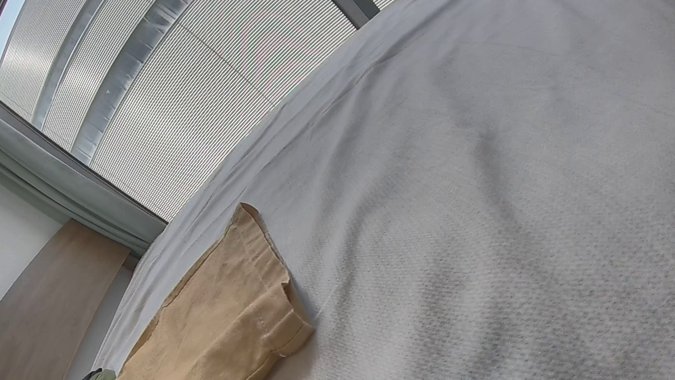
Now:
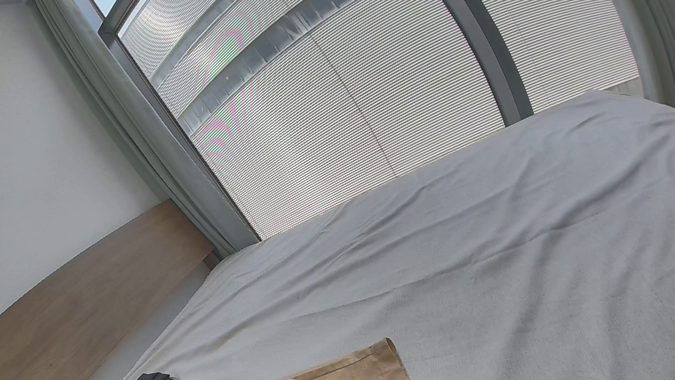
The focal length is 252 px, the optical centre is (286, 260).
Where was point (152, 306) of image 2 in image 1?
[87, 324]
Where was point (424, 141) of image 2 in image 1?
[287, 73]
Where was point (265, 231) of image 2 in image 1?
[170, 214]
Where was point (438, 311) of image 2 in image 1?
[280, 174]
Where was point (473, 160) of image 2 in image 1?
[325, 65]
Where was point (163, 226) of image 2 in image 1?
[73, 246]
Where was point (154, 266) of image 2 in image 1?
[75, 286]
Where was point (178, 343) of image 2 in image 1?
[111, 342]
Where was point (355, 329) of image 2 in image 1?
[220, 232]
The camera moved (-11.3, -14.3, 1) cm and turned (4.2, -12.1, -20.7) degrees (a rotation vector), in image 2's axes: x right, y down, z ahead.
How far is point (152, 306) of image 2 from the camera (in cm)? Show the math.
Match in image 1: (87, 324)
Lens distortion: too large to triangulate
Depth ≈ 104.6 cm
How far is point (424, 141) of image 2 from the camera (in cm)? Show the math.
Match in image 1: (287, 73)
Lens distortion: too large to triangulate
Depth ≈ 92.0 cm
